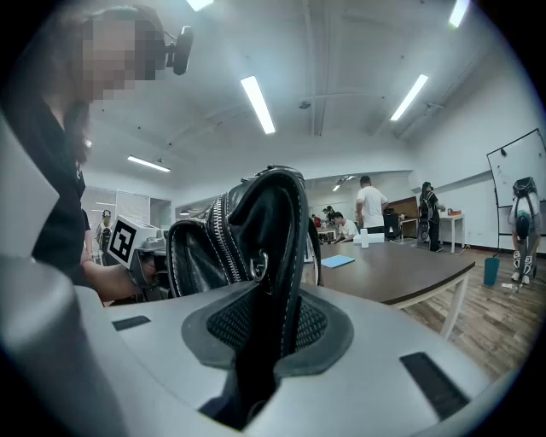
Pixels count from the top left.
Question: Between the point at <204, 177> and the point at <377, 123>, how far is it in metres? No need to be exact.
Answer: ~5.5 m

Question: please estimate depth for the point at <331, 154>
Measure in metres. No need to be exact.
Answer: It's about 3.2 m away.

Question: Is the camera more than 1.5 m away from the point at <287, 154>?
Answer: Yes.

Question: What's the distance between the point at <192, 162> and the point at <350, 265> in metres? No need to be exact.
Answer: About 5.3 m, straight-line.

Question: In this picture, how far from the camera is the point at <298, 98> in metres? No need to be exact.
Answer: Around 2.1 m.

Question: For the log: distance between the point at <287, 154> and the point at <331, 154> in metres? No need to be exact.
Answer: approx 1.2 m

